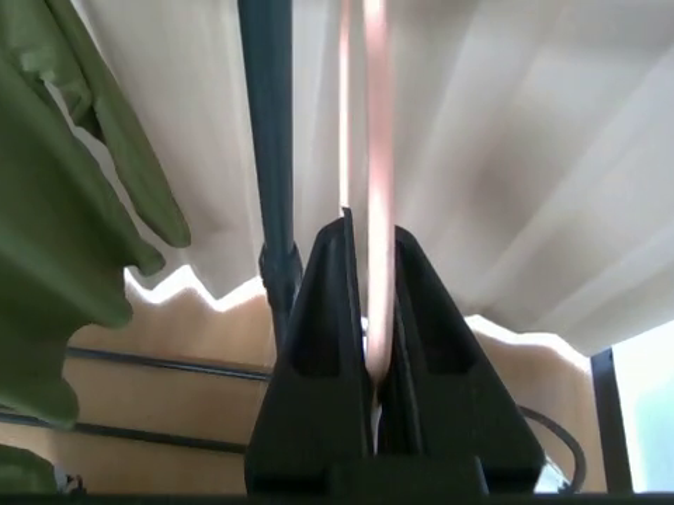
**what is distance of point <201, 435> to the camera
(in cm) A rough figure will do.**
Point <201, 435> sits about 98 centimeters away.

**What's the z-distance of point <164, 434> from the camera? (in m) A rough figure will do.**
Roughly 0.97 meters from the viewpoint.

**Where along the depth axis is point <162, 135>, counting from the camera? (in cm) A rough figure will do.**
59 centimeters or so.

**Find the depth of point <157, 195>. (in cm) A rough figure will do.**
About 66 centimeters from the camera.

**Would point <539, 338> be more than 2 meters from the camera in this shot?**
no

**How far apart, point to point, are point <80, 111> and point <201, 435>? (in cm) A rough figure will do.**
About 72 centimeters, straight-line.

